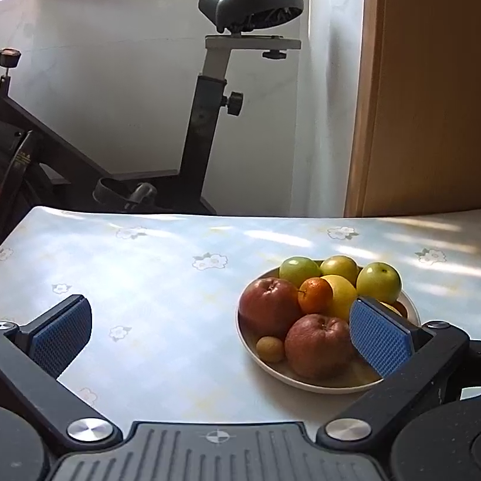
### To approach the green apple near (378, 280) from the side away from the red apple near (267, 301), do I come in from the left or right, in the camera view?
right

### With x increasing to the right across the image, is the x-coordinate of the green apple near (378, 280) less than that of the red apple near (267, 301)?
no

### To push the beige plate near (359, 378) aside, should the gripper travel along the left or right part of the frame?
right

